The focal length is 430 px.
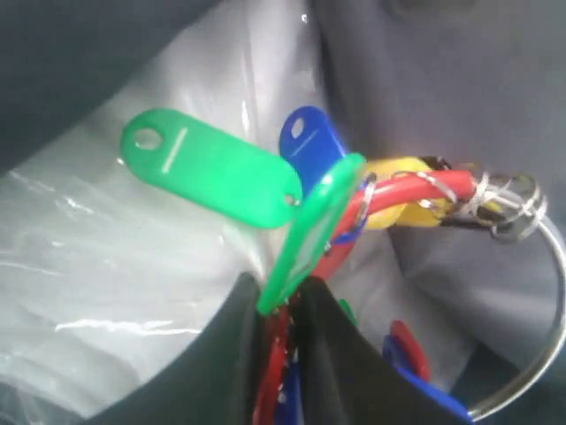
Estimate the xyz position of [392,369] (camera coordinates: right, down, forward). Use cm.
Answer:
(1.9, 3.0, 7.6)

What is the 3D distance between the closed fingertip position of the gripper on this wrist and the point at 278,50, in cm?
11.1

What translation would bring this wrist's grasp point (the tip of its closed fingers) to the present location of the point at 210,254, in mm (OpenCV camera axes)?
(-27, -9, 45)

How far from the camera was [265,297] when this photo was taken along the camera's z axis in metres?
0.101

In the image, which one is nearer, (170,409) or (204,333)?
(170,409)

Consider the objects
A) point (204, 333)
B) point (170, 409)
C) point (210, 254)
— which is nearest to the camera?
point (170, 409)

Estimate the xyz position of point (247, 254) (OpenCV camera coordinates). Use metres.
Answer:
(-0.013, 0.024, 0.170)

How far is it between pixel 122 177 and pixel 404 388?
121 mm

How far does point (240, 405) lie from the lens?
0.209 feet

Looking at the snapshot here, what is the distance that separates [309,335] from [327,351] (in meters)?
0.013

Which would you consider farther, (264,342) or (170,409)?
(264,342)

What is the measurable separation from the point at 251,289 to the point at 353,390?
0.042 metres

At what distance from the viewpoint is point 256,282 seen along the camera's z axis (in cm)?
10.9

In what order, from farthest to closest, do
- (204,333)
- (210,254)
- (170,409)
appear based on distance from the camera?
(210,254)
(204,333)
(170,409)

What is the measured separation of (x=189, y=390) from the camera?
0.215ft

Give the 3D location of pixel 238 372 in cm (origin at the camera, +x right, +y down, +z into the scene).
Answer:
(-0.7, 2.9, 7.2)

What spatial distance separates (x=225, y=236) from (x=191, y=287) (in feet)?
0.075

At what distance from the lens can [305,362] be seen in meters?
0.099

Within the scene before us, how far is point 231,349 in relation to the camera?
0.080 m

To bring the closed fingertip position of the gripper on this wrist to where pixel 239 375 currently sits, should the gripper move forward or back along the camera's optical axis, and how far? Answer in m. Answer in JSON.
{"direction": "back", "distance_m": 0.049}

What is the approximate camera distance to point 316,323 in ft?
0.298

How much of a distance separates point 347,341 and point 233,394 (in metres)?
0.027

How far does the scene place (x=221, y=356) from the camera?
0.077 metres

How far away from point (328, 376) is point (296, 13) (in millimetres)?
153

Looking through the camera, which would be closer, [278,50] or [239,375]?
[239,375]

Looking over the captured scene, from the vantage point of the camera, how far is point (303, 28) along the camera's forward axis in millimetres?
184
